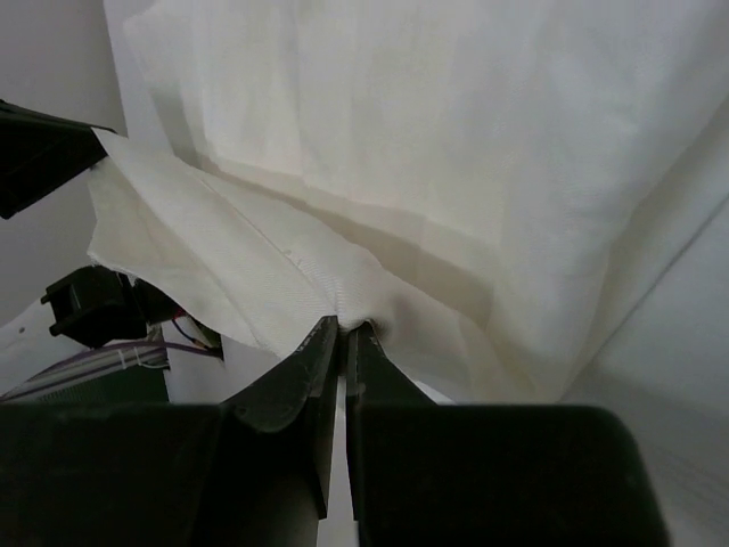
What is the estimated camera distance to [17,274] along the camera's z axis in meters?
0.705

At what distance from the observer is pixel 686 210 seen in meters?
0.131

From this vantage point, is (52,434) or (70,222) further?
(70,222)

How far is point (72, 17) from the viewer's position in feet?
1.993

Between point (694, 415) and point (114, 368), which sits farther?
point (114, 368)

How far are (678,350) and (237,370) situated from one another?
460mm

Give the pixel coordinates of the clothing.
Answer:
(456, 137)

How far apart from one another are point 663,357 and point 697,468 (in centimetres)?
3.8

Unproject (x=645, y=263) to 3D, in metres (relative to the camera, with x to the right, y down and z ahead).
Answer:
(0.091, -0.004, 0.145)

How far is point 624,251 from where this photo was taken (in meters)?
0.150

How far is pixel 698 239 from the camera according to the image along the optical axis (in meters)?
0.130

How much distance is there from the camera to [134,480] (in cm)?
3.2

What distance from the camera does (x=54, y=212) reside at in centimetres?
70.0

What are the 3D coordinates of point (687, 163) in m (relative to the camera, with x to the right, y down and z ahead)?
(0.093, -0.033, 0.129)

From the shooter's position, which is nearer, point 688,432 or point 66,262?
point 688,432

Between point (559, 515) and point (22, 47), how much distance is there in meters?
0.798

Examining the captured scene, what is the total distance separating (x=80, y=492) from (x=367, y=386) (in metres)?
0.061

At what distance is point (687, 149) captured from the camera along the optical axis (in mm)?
127
